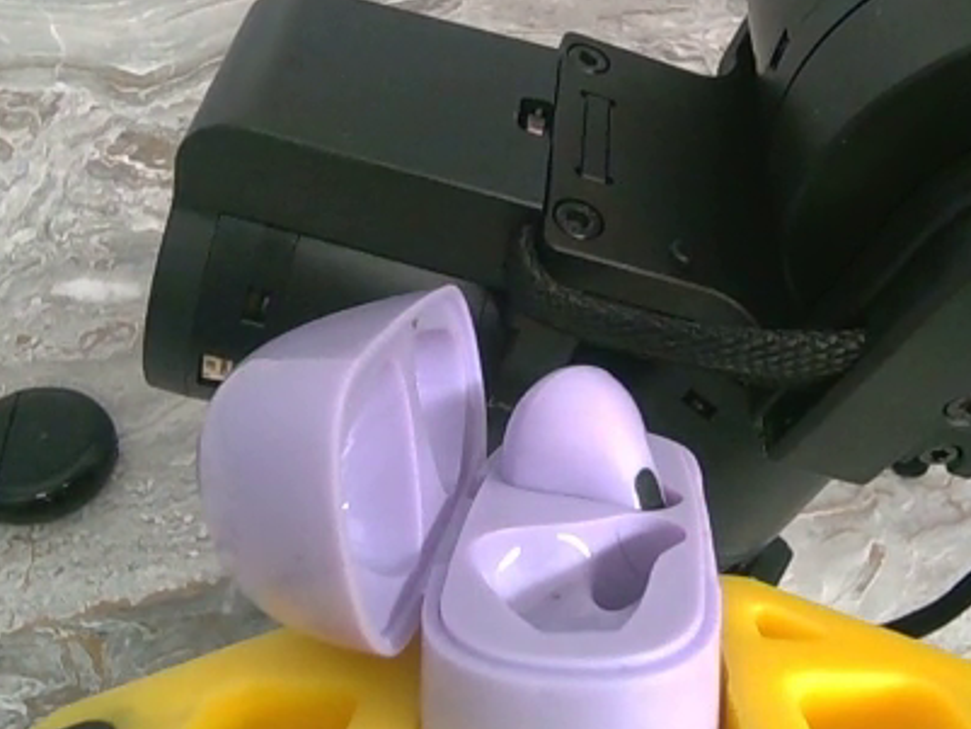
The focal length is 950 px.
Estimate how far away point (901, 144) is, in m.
0.102
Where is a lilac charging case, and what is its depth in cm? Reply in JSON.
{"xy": [567, 659], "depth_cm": 5.7}
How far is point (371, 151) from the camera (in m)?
0.126
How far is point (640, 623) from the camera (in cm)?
6.1
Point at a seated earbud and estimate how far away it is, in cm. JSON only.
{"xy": [584, 429], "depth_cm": 8.0}
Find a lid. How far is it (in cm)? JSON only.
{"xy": [337, 466], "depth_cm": 6.1}
